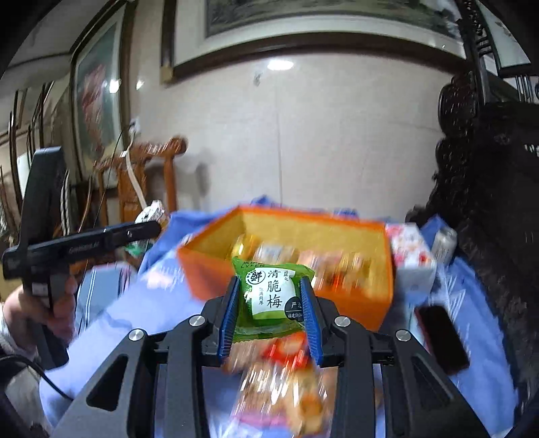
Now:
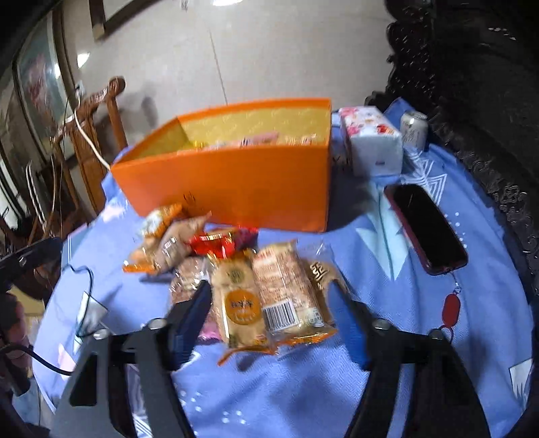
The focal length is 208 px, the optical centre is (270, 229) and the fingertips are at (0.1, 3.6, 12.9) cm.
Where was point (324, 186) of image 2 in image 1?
[378, 324]
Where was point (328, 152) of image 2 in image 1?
[388, 305]
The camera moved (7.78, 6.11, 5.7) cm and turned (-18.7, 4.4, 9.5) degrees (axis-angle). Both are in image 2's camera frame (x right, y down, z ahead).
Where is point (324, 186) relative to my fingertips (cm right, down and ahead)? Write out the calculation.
In image 1: (378, 324)
Lens distortion: too large to triangulate
Depth ≈ 19.5 cm
Right of the camera ≈ 5.3 cm
Down from the camera ≈ -4.2 cm
From the fingertips = (right, down, depth) − fingertips = (5.3, -4.2, 19.5) − (0.1, 3.6, 12.9) = (5.2, -7.8, 6.6) cm
Between the fingers? no
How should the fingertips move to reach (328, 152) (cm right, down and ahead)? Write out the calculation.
In image 1: (388, 305)
Lens distortion: too large to triangulate
Depth ≈ 16.8 cm
Right of the camera ≈ 5.0 cm
Down from the camera ≈ -6.7 cm
From the fingertips = (right, down, depth) − fingertips = (5.0, -6.7, 16.8) − (0.1, 3.6, 12.9) = (4.9, -10.3, 3.9) cm
Between the fingers? no
